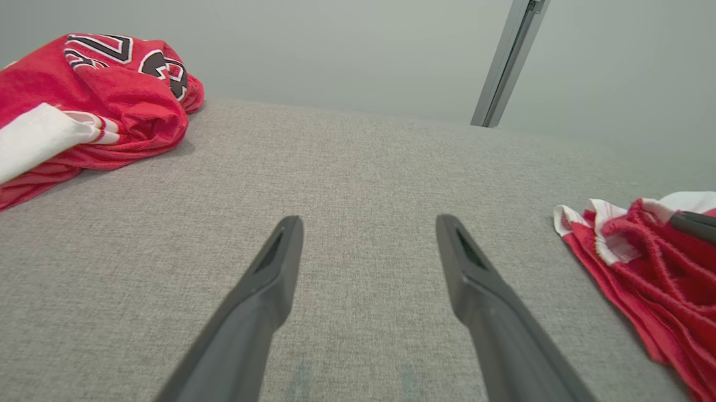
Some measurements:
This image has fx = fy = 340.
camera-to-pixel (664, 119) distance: 69.3 cm
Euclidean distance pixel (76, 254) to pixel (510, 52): 68.6 cm
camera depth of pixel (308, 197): 24.4 cm
